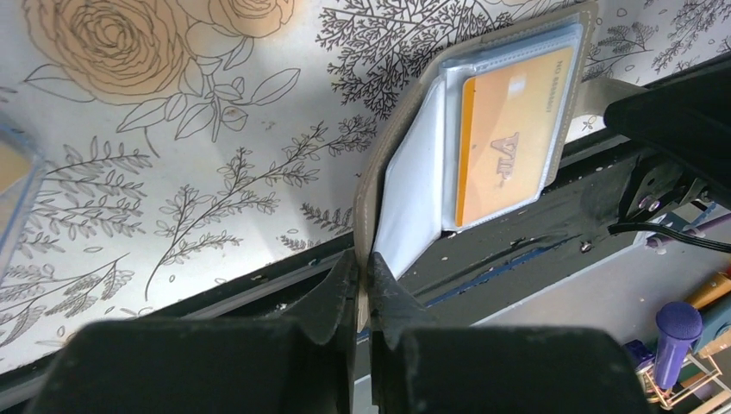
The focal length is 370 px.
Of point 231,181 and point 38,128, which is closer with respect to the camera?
point 38,128

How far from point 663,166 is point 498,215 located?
14.1cm

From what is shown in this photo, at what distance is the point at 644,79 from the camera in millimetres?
209

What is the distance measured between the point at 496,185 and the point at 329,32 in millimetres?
118

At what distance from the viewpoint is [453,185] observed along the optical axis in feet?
0.623

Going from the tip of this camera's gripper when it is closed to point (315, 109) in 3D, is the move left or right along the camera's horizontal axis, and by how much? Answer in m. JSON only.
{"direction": "left", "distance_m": 0.018}

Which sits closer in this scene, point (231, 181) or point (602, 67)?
point (231, 181)

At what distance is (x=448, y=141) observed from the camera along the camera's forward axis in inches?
6.81

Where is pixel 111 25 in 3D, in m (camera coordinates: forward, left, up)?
(0.105, 0.073, 0.053)

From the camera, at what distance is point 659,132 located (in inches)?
6.70

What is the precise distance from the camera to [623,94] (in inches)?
7.30

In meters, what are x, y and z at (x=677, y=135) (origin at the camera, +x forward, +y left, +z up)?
(0.165, -0.140, 0.034)

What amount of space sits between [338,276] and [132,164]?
0.280 ft

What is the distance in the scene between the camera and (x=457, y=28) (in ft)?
0.481

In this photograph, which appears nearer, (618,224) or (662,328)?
(618,224)

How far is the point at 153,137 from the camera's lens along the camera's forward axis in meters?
0.128

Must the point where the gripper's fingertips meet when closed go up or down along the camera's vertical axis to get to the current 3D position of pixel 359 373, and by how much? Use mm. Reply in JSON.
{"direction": "down", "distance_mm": 105}

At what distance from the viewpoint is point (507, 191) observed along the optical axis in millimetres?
206

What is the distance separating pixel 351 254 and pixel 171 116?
7.9cm

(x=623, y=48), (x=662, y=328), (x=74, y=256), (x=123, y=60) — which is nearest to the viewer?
(x=123, y=60)

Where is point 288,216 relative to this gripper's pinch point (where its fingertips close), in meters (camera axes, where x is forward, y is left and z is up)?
(0.022, 0.034, 0.016)

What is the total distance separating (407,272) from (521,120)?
11.1cm

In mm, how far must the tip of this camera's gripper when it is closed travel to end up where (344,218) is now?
40

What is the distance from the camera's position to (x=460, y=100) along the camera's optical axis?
0.160m

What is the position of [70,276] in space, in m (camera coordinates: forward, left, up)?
(0.148, 0.120, -0.026)

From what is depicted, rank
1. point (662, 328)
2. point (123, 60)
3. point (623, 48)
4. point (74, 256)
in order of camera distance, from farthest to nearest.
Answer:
point (662, 328), point (623, 48), point (74, 256), point (123, 60)

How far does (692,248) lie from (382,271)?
0.472 meters
